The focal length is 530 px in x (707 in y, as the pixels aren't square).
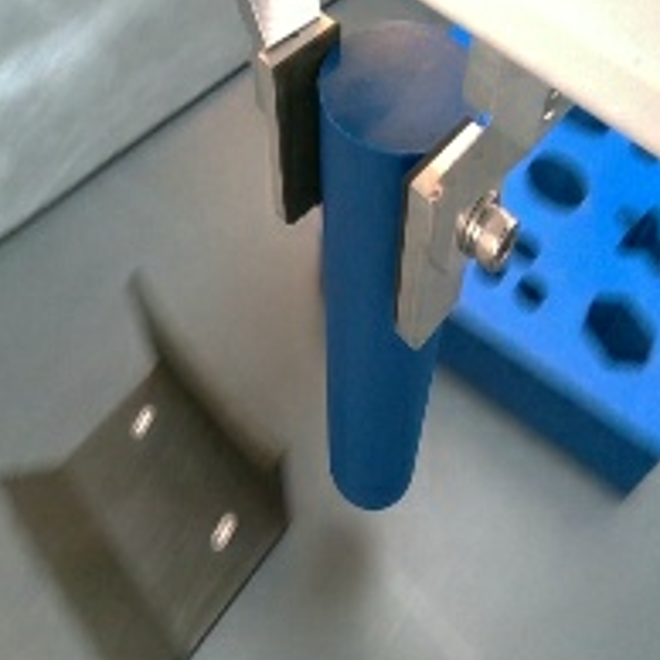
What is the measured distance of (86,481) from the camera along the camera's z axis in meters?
0.313

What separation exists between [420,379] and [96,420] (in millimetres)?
243

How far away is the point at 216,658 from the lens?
0.279 m

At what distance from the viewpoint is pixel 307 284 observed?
0.390 metres

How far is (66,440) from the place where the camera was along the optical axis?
1.087 feet

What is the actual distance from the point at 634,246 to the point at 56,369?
40.9cm

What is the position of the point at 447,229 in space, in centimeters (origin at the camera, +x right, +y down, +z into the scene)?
(2.4, -1.6, 11.0)

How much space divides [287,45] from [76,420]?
10.78 inches

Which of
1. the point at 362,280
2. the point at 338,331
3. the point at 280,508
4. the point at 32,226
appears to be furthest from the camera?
the point at 32,226

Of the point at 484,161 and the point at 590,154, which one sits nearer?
the point at 484,161

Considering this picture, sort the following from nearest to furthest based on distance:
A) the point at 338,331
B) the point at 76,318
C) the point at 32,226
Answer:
the point at 338,331
the point at 76,318
the point at 32,226

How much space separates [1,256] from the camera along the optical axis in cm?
39.4

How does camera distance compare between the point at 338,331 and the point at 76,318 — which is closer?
the point at 338,331

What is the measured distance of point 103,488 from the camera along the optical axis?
31.1 centimetres

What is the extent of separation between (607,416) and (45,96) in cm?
42.8

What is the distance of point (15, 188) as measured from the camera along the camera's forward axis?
40.0 cm

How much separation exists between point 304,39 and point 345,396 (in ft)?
0.288

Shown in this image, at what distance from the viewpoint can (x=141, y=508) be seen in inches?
12.07

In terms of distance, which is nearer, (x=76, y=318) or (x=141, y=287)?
(x=141, y=287)

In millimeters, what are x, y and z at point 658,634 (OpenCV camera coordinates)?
(184, 128, 289)

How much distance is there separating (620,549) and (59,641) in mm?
321

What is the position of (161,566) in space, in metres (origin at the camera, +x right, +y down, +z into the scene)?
(-0.094, 0.099, 0.293)

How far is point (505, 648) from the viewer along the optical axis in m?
0.284
